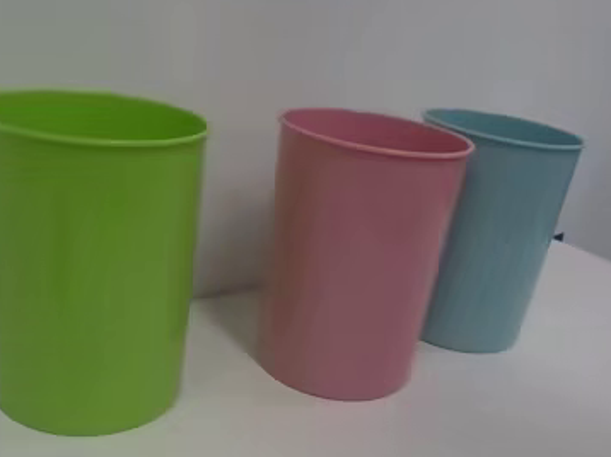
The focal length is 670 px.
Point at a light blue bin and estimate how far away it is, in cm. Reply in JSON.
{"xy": [494, 239], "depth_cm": 64.4}
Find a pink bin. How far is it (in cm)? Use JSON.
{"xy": [352, 256], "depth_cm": 53.1}
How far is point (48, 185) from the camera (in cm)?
41.0
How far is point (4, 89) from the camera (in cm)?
52.2
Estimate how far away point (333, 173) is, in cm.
50.5
